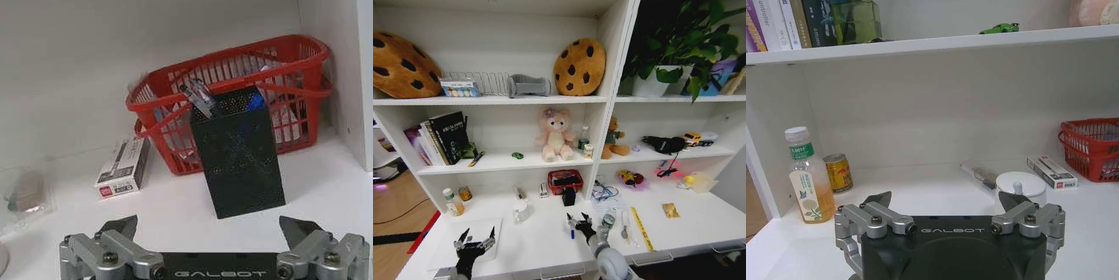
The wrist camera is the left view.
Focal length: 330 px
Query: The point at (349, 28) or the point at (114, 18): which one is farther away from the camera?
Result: point at (114, 18)
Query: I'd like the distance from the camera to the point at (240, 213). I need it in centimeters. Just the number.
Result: 33.8
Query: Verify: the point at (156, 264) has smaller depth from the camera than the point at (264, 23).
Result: Yes.
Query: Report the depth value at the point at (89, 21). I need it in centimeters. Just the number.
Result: 53.4
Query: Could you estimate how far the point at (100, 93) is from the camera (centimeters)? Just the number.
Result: 58.5
